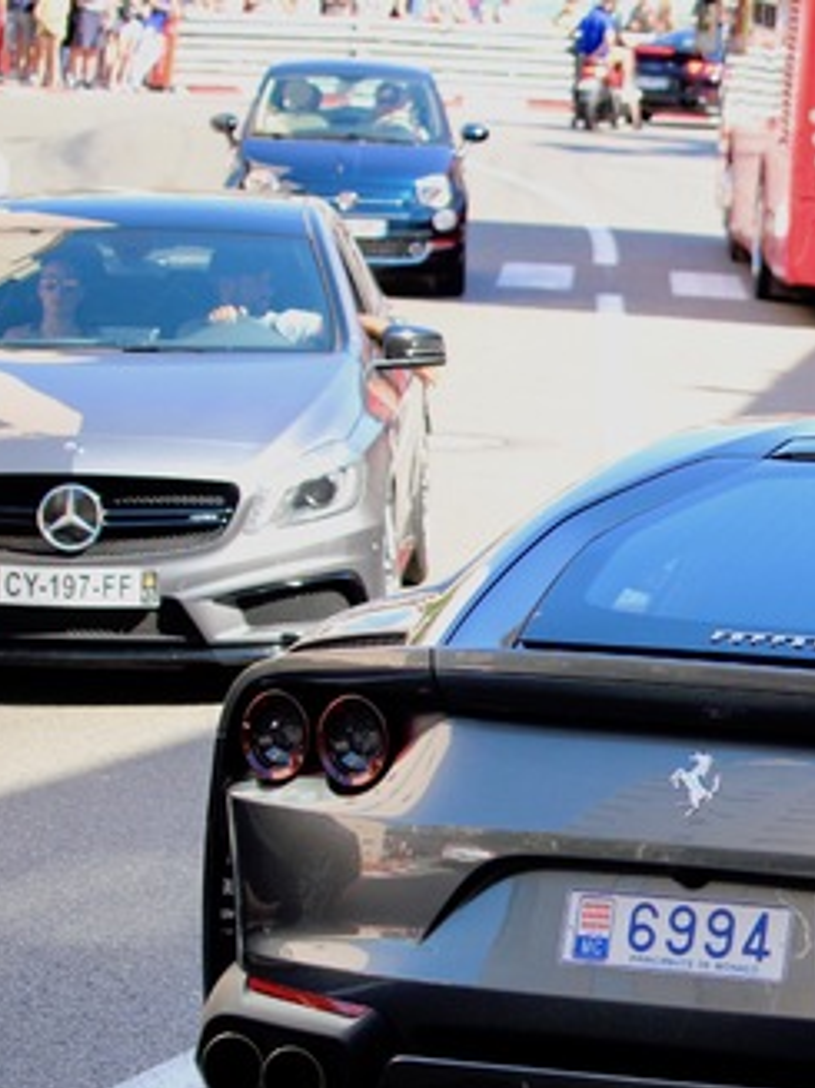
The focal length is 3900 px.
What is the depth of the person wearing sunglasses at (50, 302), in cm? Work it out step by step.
Edge pixels: (43, 265), (43, 345)
True span ≈ 26.4 cm
Span in the image = 345 - 265 = 80 px
Distance from the camera = focal length * true span / span in the image = 3900 * 26.4 / 80 = 1287.0 cm
